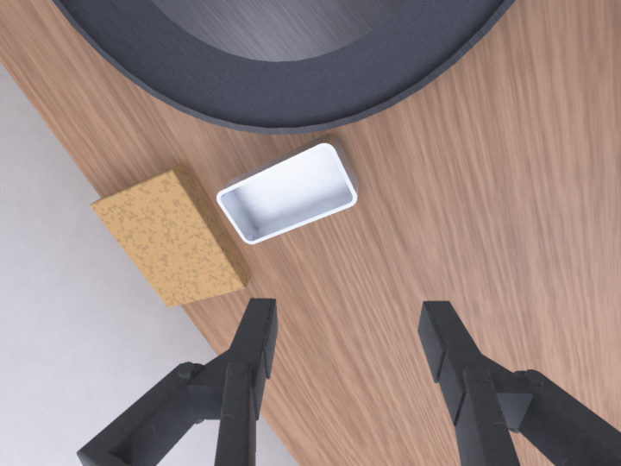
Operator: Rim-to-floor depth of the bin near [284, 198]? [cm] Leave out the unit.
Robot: 1.9
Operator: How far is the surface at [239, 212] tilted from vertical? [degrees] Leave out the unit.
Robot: 1
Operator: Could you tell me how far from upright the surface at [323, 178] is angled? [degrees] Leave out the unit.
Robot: 90
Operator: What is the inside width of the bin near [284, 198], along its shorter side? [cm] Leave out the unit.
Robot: 3.6
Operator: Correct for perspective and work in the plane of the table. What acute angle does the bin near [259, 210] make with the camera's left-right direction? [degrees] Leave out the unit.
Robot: 28
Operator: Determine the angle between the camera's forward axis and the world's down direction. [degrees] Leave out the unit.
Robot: 32
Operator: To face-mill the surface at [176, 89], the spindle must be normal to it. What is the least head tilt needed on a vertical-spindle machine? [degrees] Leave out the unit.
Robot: 39
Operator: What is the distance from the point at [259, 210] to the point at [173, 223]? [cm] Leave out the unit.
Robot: 6.0
